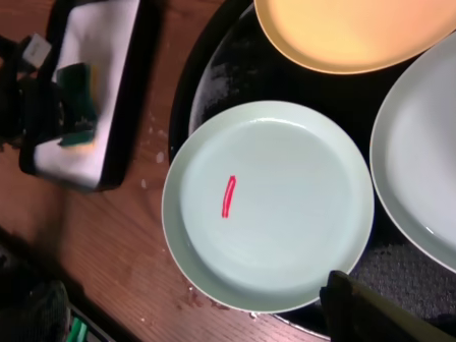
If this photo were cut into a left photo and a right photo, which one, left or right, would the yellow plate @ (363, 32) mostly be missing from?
left

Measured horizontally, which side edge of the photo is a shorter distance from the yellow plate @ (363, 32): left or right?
right

